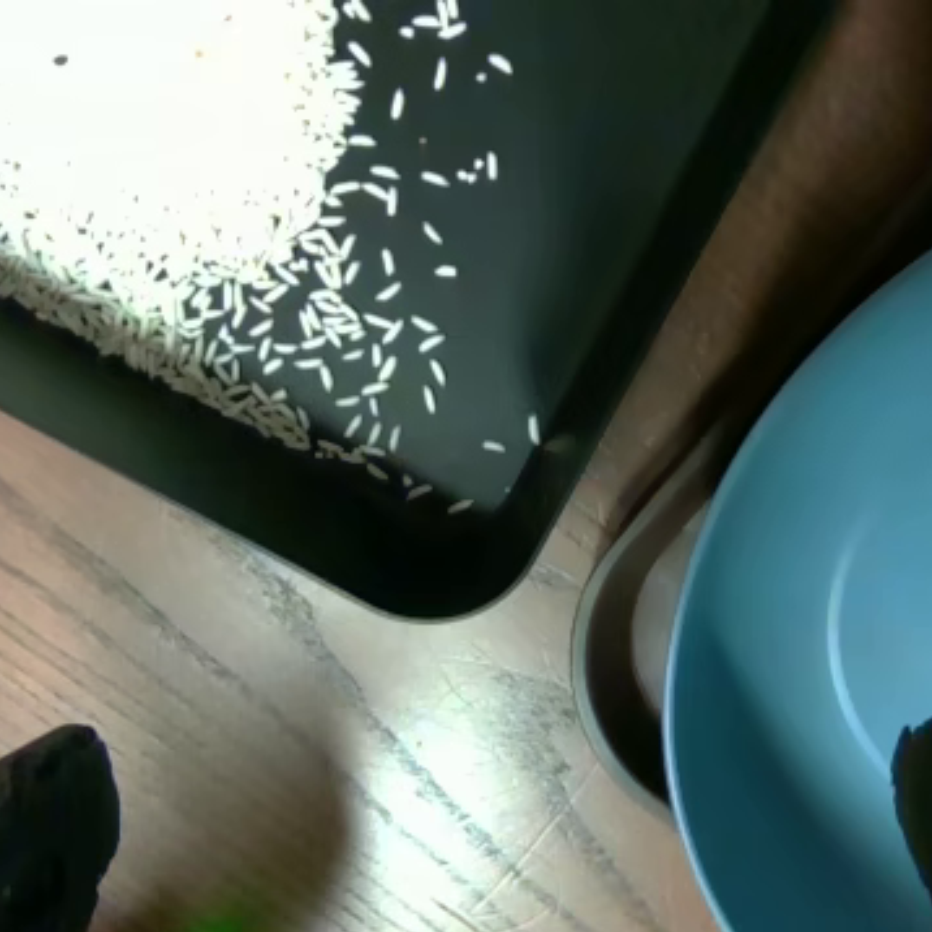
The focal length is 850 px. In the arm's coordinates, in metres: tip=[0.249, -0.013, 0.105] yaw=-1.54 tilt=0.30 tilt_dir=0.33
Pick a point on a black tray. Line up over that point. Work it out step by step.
Black tray: at (623, 121)
Spot straight below the gripper: (528, 568)
Offset right in the picture ≈ 0.018 m
Offset up in the picture ≈ 0.093 m
Picture right, in the arm's axes = (cos(yaw), sin(yaw)) = (cos(-1.54), sin(-1.54)) = (0.031, -1.000)
Picture up, in the arm's axes = (-sin(yaw), cos(yaw)) = (1.000, 0.031)
Move = offset right × picture right + offset up × picture up = 0.018 × (0.031, -1.000) + 0.093 × (1.000, 0.031) = (0.094, -0.015) m
Goal = tip + move = (0.249, -0.013) + (0.094, -0.015) = (0.343, -0.028) m
Distance to move = √(0.094² + (-0.015)²) = 0.095 m
Already lined up (within 0.02 m)? 0.095 ≥ 0.02, so no
